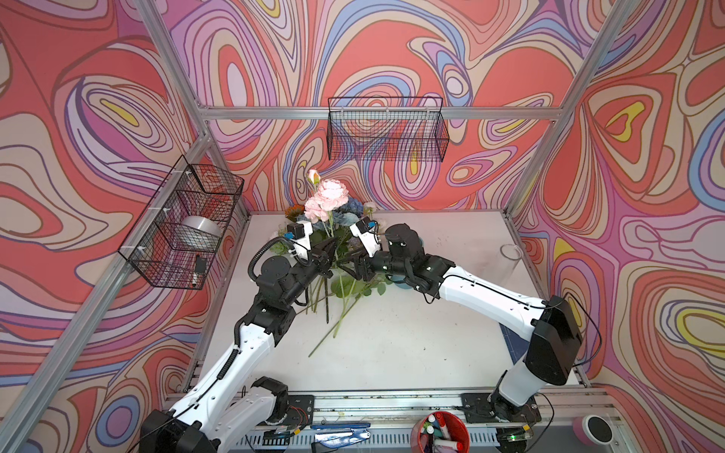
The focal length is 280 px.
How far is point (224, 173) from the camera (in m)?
0.854
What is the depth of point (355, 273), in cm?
68.1
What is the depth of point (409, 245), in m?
0.574
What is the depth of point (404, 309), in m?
0.942
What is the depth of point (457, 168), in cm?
112.6
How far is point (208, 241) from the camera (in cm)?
73.8
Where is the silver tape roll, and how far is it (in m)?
(205, 233), 0.712 m
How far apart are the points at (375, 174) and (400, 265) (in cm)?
60.8
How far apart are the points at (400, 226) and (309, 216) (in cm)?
23.1
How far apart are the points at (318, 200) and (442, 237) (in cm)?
68.4
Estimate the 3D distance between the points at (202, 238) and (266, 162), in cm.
46.5
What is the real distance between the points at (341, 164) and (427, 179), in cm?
36.8
